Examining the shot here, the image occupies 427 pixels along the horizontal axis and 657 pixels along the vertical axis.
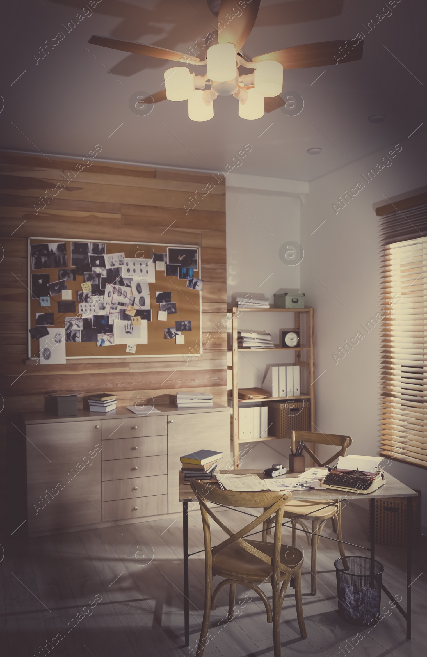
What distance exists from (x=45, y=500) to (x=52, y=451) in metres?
0.35

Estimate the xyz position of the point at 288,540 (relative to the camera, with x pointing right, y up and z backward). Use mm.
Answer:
(520, -1467, -3362)

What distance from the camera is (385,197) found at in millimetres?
3808

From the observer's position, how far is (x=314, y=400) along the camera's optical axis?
4.67m

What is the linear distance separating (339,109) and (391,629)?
9.78 ft

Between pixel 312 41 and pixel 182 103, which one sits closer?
pixel 312 41

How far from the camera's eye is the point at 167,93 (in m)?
2.16

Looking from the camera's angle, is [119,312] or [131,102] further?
[119,312]

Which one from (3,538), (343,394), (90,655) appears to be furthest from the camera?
(343,394)

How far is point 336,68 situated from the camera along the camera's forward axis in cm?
264

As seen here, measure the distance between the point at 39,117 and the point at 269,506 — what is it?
9.26ft

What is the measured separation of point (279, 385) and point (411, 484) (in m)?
1.45

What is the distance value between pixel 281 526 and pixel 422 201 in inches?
98.1

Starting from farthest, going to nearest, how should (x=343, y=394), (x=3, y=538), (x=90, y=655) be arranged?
(x=343, y=394)
(x=3, y=538)
(x=90, y=655)

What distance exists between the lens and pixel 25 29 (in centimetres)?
232

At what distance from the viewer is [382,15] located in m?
2.23

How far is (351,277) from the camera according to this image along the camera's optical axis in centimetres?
421

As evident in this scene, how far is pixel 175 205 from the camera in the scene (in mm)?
4315

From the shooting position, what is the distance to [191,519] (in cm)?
381

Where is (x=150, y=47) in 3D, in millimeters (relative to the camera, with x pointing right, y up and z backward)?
(-247, 1104, -1911)

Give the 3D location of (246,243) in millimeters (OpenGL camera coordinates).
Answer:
(319, 830, -4760)

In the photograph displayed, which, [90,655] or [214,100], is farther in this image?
[214,100]

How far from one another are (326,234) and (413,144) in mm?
1198
